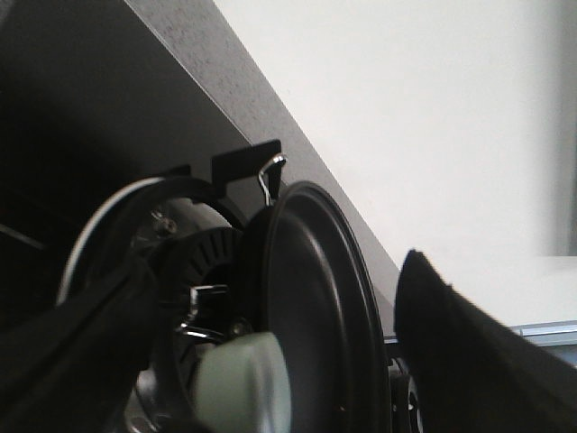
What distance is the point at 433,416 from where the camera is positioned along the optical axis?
0.10 metres

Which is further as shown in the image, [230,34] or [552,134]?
[552,134]

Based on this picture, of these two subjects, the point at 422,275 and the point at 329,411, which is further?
the point at 329,411

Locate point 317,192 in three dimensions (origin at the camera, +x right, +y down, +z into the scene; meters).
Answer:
(0.018, -0.002, 0.278)

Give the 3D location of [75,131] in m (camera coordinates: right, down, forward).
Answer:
(-0.107, -0.033, 0.223)

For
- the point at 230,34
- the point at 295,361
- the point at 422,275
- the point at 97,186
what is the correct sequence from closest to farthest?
the point at 422,275 < the point at 97,186 < the point at 295,361 < the point at 230,34

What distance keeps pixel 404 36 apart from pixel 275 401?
35.1 centimetres

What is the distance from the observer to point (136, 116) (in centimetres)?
26.7

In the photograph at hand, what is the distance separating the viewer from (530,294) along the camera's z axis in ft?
2.97

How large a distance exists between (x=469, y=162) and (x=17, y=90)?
19.16 inches

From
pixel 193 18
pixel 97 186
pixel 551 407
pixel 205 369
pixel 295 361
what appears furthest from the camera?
pixel 193 18

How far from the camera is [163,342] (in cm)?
19.0

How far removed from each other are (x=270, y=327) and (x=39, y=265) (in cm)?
11.2

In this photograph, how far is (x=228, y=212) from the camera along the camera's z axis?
307 mm

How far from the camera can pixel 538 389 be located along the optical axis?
6.7 centimetres

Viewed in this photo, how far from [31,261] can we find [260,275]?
0.10 m

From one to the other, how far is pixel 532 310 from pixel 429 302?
1.05 metres

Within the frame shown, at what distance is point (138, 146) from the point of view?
262 mm

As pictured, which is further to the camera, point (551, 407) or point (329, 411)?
point (329, 411)

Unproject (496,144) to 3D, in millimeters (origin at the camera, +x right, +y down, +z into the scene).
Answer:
(238, -60, 513)

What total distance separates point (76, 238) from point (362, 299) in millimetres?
186

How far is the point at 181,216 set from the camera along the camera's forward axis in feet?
0.85

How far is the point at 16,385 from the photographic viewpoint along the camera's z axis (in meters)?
0.06
